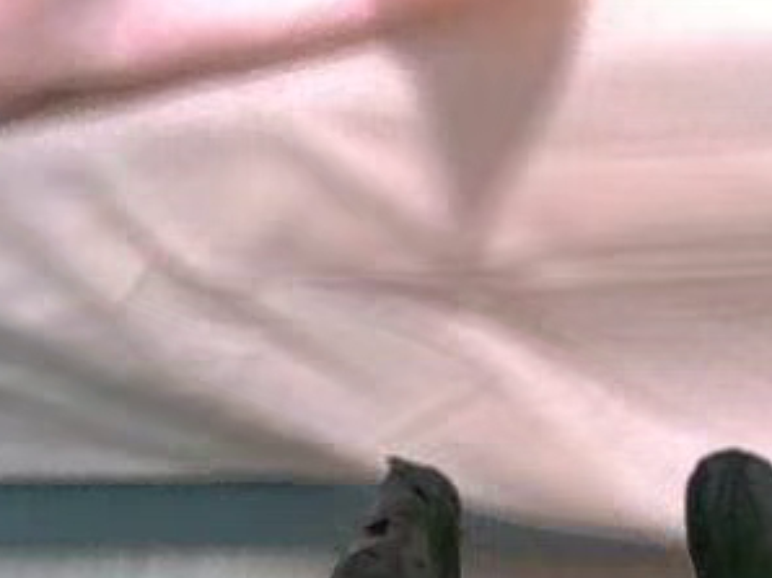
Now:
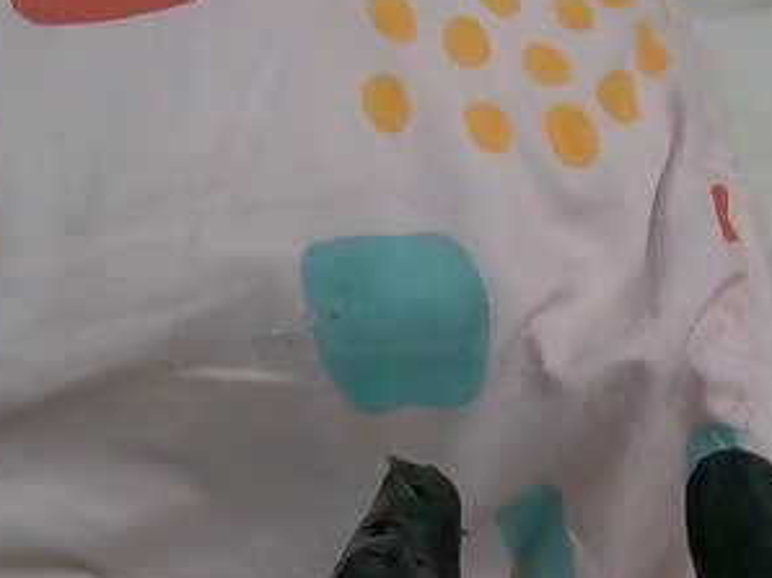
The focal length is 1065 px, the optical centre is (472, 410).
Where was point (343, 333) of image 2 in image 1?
out of view
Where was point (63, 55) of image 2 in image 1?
out of view
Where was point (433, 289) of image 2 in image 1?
out of view
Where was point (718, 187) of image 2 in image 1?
out of view
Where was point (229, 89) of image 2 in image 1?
out of view
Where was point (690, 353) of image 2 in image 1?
out of view
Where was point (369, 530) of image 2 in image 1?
on the gripper
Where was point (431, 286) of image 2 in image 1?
out of view
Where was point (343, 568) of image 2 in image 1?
on the gripper
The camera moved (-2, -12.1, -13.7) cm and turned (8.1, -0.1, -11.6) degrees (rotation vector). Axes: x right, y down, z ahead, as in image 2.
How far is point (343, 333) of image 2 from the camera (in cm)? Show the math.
In image 1: out of view, so can't triangulate
Depth ≈ 27.6 cm
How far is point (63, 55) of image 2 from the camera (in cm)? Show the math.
In image 1: out of view, so can't triangulate
Depth ≈ 28.1 cm
